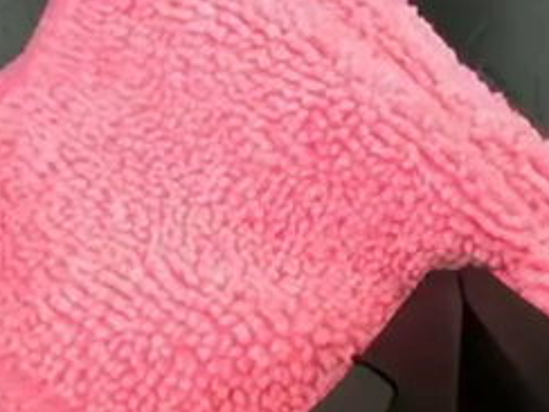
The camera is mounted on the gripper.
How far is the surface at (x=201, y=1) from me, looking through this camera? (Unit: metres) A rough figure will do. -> about 0.14 metres
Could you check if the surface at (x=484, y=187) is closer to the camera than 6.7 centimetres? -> no
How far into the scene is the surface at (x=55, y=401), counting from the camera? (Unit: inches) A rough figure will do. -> about 5 inches
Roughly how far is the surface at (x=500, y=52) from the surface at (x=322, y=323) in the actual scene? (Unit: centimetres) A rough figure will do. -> about 6 centimetres
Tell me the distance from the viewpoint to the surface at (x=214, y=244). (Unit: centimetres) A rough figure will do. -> about 13 centimetres
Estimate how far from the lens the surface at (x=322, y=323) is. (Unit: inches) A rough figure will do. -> about 5 inches
